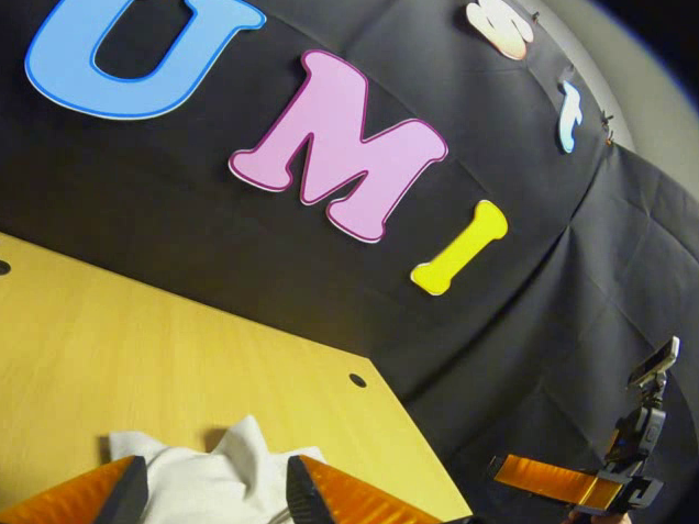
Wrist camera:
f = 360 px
Kindly provide the distance between the surface at x=269, y=437 and the surface at x=82, y=468. I need it in cm. Don't use digits. twenty-nine centimetres
For the surface at x=132, y=281 and the surface at x=39, y=187, which is farther from the camera? the surface at x=132, y=281
From the camera's viewpoint, is the surface at x=82, y=468 closer in than the surface at x=118, y=43? yes
Please report how much more distance separates the camera from the surface at x=362, y=303 than from the surface at x=269, y=437. I need it in cm. Don't use digits. twenty-eight centimetres
Give me the range from the camera to the surface at x=11, y=78. I need it in cm. Don't use digits. twenty-six centimetres
How far is the surface at x=362, y=303 from the surface at x=132, y=281? I need it in cm. Don't use digits. forty-seven centimetres
